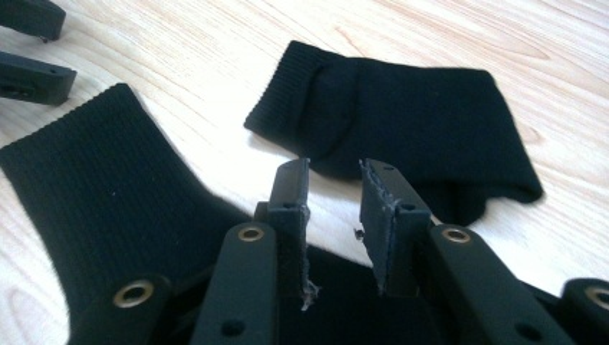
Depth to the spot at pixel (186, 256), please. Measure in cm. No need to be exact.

14 centimetres or so.

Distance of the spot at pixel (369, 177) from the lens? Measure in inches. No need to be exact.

Roughly 4 inches from the viewpoint.

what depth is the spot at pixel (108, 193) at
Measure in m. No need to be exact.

Its depth is about 0.15 metres.

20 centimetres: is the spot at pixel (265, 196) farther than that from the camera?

no

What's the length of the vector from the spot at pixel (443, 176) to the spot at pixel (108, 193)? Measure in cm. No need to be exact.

roughly 16 centimetres

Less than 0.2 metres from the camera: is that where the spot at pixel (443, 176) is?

yes

